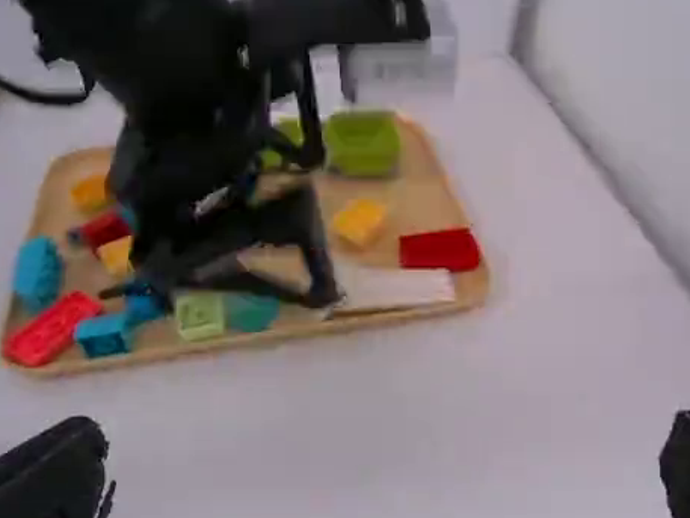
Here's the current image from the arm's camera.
Point (529,265) or the green block at (363,144): which one is farther away from the camera? Use a full sentence.
Given point (529,265) and the green block at (363,144), the farther one from the lens is the green block at (363,144).
If I'm looking through this camera, how far away is the red block at (440,251)? Use a full sentence.
In this image, the depth of the red block at (440,251) is roughly 495 mm.
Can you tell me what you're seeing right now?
I see a black robot gripper over a wooden tray of colourful toy blocks on a white surface.
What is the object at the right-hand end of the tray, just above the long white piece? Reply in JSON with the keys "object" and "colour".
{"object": "toy block", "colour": "red"}
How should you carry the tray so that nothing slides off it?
Keep it level and move slowly.
